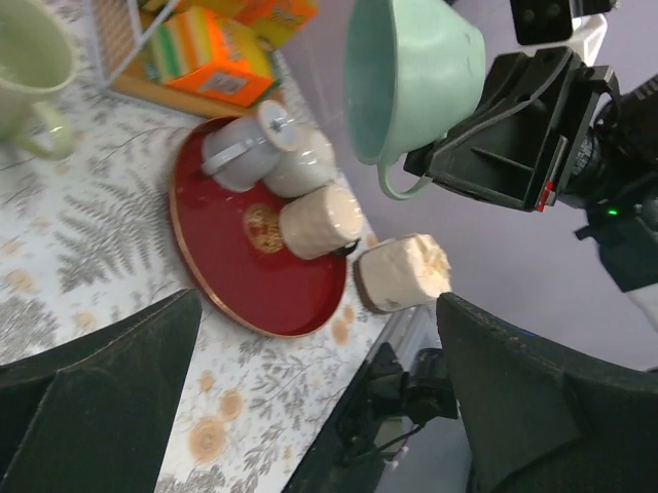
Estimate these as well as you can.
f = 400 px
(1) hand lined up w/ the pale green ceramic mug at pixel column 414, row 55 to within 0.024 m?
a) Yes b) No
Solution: b
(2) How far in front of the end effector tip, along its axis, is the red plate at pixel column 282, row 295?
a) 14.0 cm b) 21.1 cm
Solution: b
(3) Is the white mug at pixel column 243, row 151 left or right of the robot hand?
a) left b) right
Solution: a
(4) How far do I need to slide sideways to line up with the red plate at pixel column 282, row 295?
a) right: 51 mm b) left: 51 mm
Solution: b
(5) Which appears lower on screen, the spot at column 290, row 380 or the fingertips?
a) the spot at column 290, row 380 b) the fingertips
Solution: a
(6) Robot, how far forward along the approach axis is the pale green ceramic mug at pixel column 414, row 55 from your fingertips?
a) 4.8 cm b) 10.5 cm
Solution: b
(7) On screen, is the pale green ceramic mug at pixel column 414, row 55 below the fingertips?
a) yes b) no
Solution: b
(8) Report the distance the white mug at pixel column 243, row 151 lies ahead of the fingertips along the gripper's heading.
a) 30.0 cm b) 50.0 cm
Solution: a
